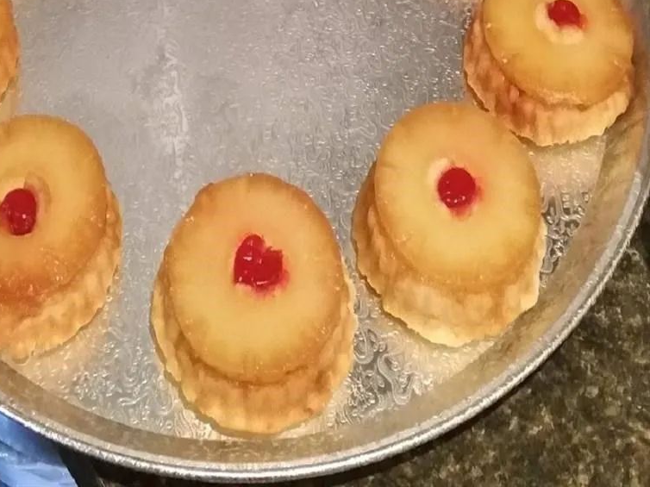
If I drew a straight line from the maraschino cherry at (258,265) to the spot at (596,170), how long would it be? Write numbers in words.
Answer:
Seventeen centimetres.
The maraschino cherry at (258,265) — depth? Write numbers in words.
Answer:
Sixty-nine centimetres.
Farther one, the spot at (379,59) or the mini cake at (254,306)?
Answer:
The spot at (379,59).
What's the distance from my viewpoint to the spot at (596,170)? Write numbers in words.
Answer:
Seventy-six centimetres.
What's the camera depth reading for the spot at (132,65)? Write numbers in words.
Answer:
Eighty centimetres.
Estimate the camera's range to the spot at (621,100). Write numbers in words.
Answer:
Seventy-six centimetres.
